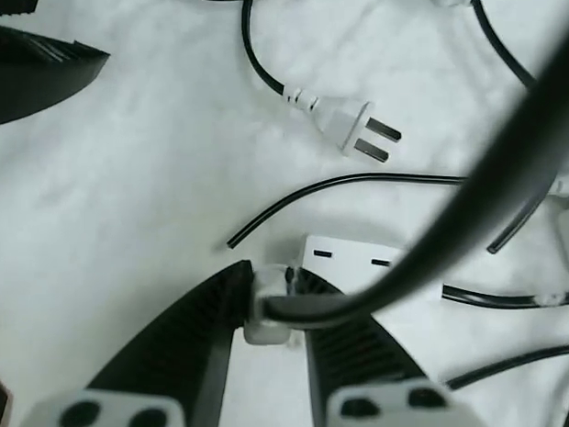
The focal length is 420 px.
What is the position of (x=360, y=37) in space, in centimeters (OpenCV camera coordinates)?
(3.7, -8.5, 20.1)

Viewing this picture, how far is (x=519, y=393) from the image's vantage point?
0.164 meters

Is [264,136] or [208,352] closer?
[208,352]

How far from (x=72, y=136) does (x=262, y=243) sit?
104mm

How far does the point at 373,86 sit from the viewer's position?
0.641 ft

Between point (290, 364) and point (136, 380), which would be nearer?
point (136, 380)

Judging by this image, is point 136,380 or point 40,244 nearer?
point 136,380

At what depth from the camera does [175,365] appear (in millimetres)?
87

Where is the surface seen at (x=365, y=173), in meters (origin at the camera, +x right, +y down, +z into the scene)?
(0.036, -0.018, 0.186)

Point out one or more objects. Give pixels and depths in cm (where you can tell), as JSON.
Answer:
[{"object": "thick black cable", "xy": [466, 212]}, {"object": "loose white two-prong plug", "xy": [351, 127], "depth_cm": 18.7}, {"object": "white outlet socket", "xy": [351, 260], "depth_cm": 17.3}]

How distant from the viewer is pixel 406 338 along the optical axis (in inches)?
6.72

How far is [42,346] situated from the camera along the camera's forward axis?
174mm

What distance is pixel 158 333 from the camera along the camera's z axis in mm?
97

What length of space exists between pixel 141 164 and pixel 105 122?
0.094 feet

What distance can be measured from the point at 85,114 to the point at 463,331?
19.3 cm

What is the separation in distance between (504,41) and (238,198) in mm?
144

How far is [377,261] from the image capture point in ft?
0.567

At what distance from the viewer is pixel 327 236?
181 millimetres
